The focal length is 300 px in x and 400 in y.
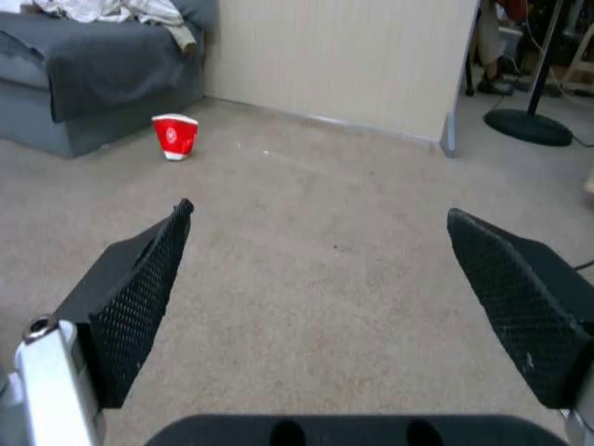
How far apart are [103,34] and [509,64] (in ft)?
10.986

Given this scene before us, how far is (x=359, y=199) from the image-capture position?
0.896m

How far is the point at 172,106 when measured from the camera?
4.287ft

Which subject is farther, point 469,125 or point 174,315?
point 469,125

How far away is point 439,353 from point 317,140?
845mm

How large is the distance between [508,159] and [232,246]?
1.206m

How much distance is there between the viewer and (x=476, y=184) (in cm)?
103.9

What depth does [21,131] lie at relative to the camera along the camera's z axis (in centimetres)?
98.7

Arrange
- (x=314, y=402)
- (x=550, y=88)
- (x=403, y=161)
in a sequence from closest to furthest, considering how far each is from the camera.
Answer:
1. (x=314, y=402)
2. (x=403, y=161)
3. (x=550, y=88)

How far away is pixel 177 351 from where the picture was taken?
0.481 metres

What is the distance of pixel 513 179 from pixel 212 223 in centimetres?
107.6

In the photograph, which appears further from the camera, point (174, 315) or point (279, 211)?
point (279, 211)

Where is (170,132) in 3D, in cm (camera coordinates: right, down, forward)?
(-42.0, -22.8, 98.9)

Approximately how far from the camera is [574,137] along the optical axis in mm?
1583

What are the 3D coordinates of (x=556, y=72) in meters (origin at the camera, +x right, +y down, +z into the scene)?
(2.699, -1.196, 3.115)

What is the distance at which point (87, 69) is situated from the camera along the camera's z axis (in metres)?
0.901

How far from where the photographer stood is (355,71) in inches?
51.64

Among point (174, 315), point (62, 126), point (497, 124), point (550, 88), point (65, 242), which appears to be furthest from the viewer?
point (550, 88)

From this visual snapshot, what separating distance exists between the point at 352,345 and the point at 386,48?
1.054 m

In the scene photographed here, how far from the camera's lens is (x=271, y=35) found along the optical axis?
53.55 inches

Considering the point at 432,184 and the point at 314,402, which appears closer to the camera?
the point at 314,402

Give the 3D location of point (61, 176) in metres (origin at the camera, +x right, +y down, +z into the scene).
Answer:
(-0.705, -0.108, 0.890)

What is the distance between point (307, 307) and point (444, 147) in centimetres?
96.3
